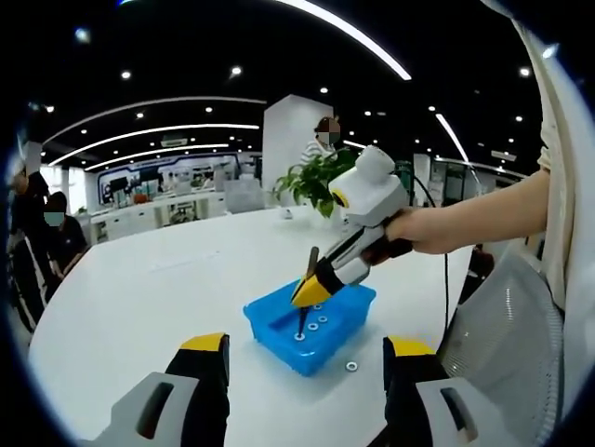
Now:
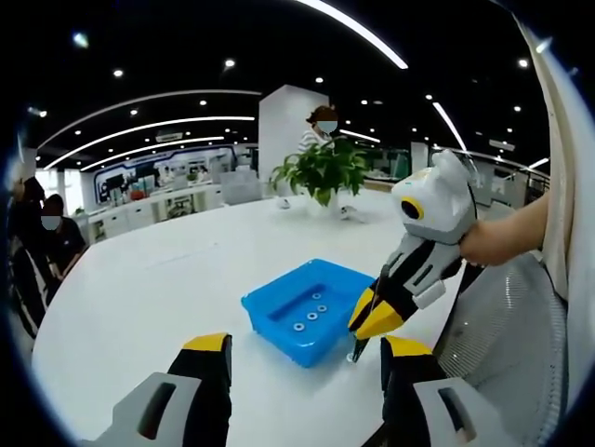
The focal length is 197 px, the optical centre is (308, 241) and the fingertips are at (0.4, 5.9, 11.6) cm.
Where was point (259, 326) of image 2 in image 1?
[260, 334]
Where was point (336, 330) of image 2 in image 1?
[336, 340]
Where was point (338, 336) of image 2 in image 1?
[339, 346]
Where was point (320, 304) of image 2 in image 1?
[321, 314]
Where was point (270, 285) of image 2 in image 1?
[271, 295]
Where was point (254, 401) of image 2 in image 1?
[253, 407]
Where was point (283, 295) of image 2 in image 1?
[284, 305]
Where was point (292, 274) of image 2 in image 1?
[293, 285]
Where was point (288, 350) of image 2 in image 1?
[288, 359]
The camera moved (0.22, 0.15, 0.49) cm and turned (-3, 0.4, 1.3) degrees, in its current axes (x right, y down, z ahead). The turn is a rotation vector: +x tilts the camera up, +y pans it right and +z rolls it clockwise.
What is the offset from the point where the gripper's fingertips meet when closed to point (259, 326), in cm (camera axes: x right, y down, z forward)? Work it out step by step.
In image 1: (260, 334)
Lens distortion: small
Without the rotation = (260, 334) rotated by (3, -0.4, -1.3) degrees = (262, 323)
Disparity in x = 262 - 259 = 3 px, too small to triangulate
Estimated depth ≈ 23.3 cm
Right of the camera ≈ -6.4 cm
Down from the camera ≈ 11.0 cm
Offset = (right, down, depth) - fingertips = (-6.4, 11.0, 23.3) - (0.4, 5.9, 11.6) = (-6.8, 5.1, 11.7) cm
Would closing now pinch that exact spot? no
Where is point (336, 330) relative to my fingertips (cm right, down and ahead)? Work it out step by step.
In image 1: (336, 340)
Lens distortion: small
Without the rotation = (336, 340) rotated by (3, -0.4, -1.3) degrees = (336, 327)
Disparity in y = 327 - 330 = -3 px, too small to triangulate
Estimated depth ≈ 22.7 cm
Right of the camera ≈ 3.4 cm
Down from the camera ≈ 11.1 cm
Offset = (right, down, depth) - fingertips = (3.4, 11.1, 22.7) - (0.4, 5.9, 11.6) = (3.0, 5.2, 11.1) cm
Would closing now pinch that exact spot? no
